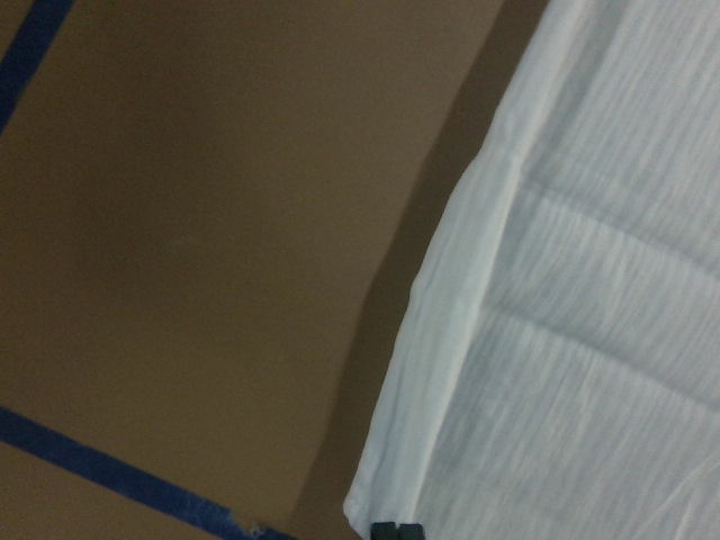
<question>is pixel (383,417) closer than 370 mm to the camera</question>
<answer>Yes</answer>
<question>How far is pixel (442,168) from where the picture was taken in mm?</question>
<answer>About 183 mm</answer>
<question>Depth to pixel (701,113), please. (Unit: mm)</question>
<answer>About 193 mm</answer>
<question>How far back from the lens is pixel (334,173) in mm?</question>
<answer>About 177 mm</answer>
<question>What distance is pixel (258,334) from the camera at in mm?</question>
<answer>About 179 mm</answer>
